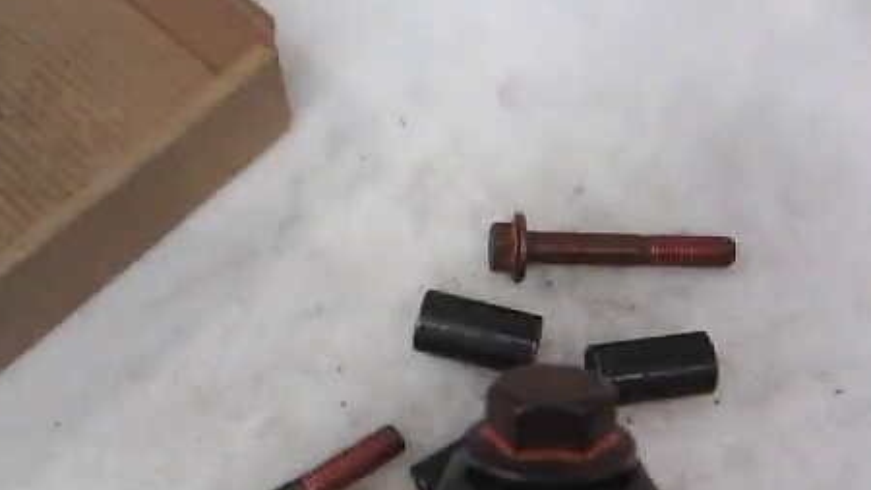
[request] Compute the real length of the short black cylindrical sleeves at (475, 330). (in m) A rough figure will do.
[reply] 0.04 m
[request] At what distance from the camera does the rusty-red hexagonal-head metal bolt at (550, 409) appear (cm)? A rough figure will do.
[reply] 10 cm
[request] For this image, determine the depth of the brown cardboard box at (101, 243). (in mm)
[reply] 261 mm
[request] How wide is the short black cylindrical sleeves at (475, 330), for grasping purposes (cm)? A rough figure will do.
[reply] 2 cm
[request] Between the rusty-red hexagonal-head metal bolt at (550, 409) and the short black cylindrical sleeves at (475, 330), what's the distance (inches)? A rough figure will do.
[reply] 7 in
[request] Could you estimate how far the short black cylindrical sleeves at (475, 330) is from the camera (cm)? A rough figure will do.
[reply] 28 cm
